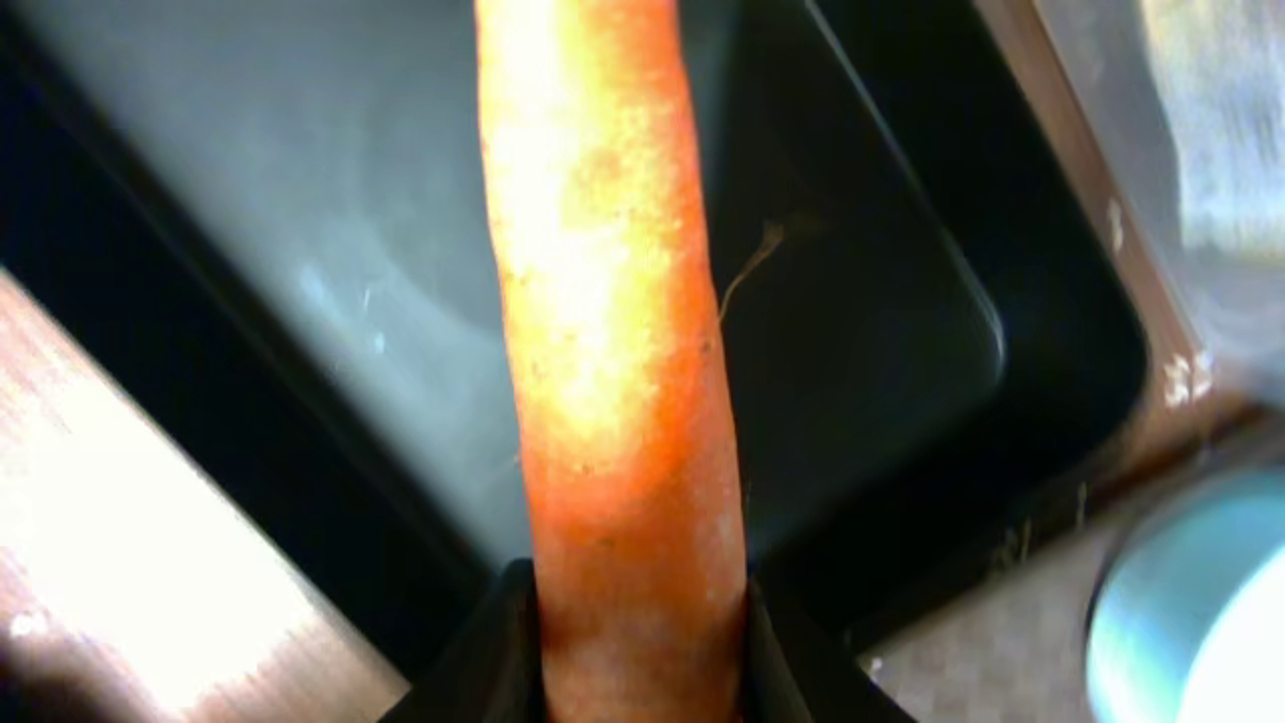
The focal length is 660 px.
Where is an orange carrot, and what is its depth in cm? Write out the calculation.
Position in the image: (595, 209)
Opposite edges: (513, 371), (719, 347)
Apparent size = √((719 − 513)² + (371 − 347)²) = 207 px
Real size ≈ 2.5 cm
Distance from the camera = focal length × real size ÷ apparent size = 660 × 2.5 ÷ 207 = 8.0 cm
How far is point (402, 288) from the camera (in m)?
0.17
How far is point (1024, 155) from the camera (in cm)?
14.7
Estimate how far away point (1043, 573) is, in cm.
20.0
